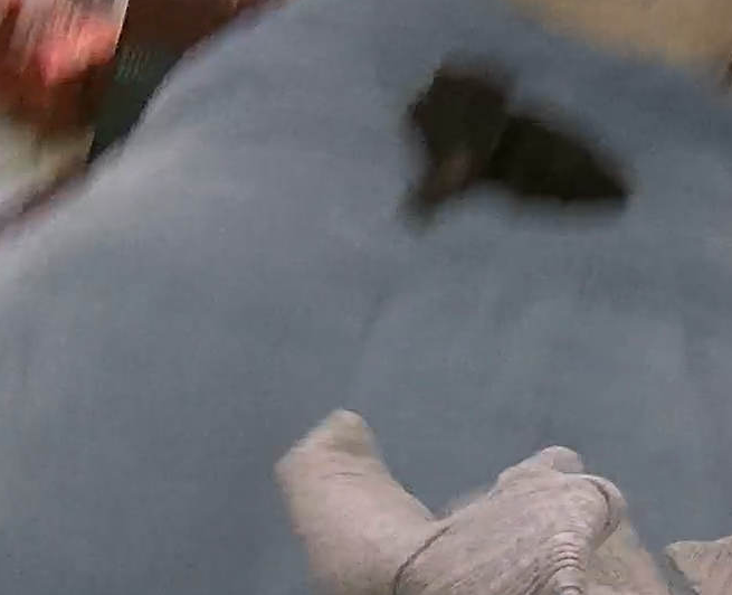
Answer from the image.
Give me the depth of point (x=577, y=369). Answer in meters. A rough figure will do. 0.71
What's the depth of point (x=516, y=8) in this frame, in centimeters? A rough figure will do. 148
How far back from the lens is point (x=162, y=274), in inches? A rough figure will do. 26
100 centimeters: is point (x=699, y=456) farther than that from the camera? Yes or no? No
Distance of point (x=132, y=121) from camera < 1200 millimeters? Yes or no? No
